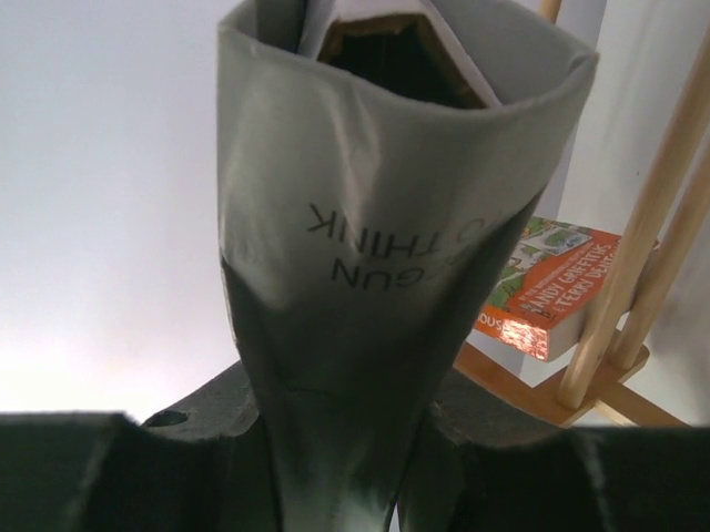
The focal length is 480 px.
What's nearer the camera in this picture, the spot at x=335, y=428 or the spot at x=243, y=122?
the spot at x=243, y=122
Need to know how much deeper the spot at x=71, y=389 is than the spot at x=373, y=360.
roughly 80.6 cm
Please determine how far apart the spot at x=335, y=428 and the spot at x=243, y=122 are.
roughly 5.5 cm
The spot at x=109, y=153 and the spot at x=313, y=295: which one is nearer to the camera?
the spot at x=313, y=295
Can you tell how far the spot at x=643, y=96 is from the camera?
roughly 44.2 cm
